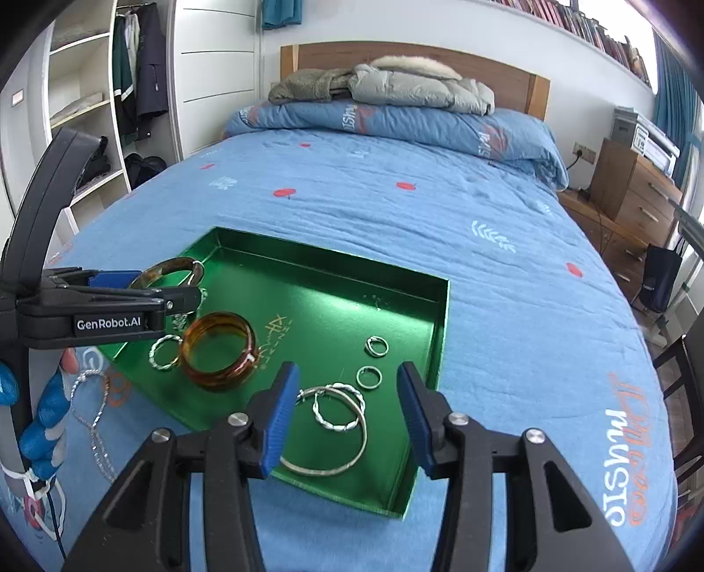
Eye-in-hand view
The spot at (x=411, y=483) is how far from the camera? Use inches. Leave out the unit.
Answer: 5.2
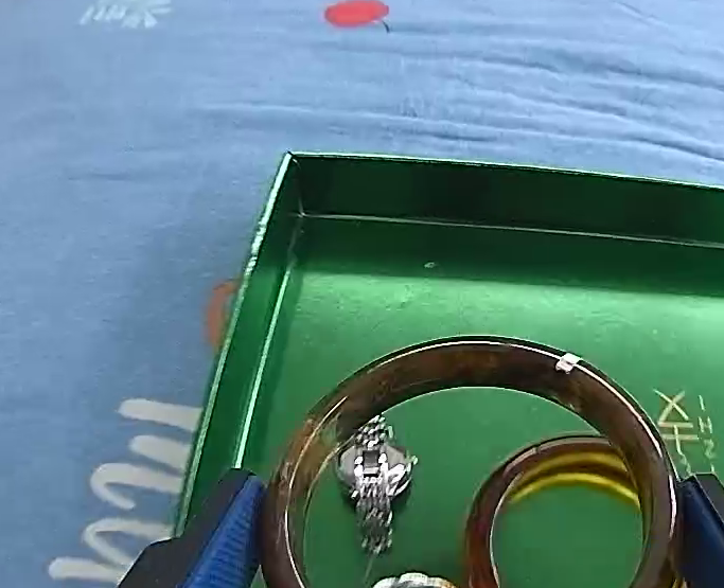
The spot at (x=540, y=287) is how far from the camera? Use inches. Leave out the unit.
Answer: 9.8
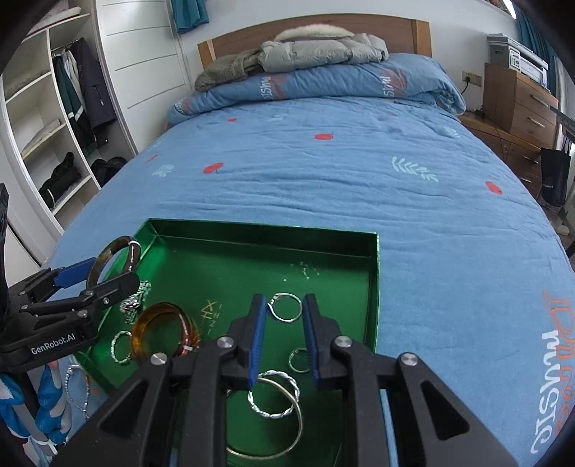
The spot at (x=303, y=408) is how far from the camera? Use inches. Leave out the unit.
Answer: 5.1
